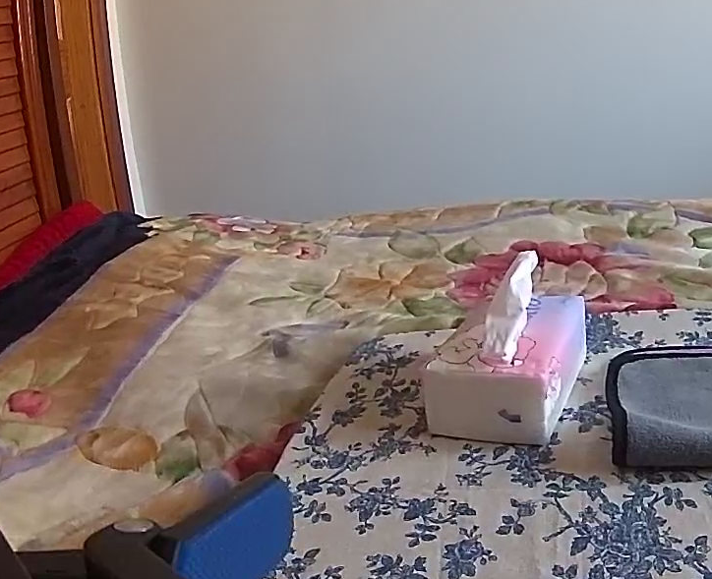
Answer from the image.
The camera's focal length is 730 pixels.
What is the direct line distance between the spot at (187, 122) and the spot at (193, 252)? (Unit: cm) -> 108.3
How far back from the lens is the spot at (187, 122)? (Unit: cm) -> 194.8
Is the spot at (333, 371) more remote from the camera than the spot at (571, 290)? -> No
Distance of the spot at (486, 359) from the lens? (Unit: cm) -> 47.5
